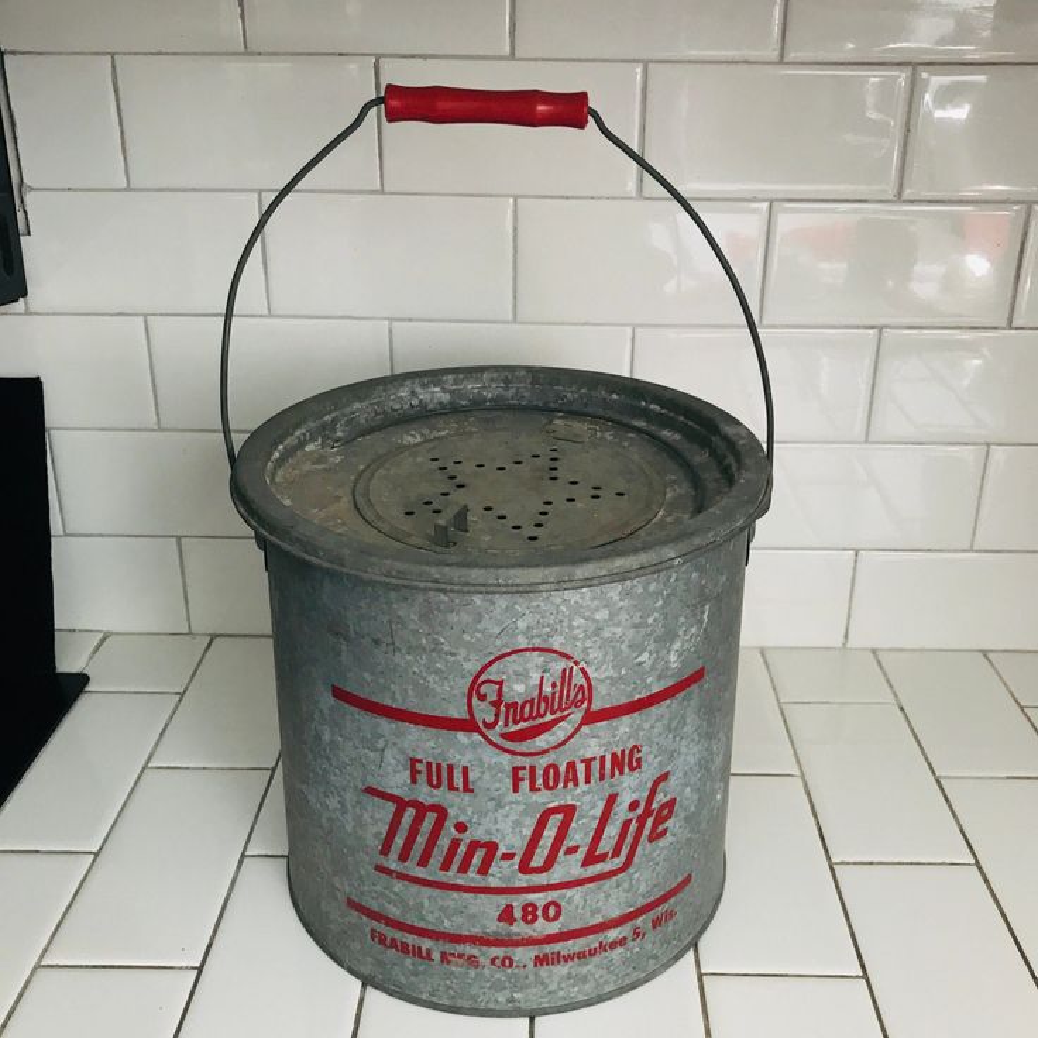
1. how far away is the galvanized metal bucket at (507, 672) from the bucket handle loop at (478, 114)
A rough figure will do. Say it as you would aloud.
Twenty-five centimetres
2. how far away is the red plastic handle grip at (484, 106) from the metal rim of bucket at (536, 564)
A rough figure will do. Say it as you would aloud.
Twenty-one centimetres
3. how far away is point (499, 196) from the oval logo badge at (529, 700)
A rough figure will do. Say it as you would aloud.
Thirty-six centimetres
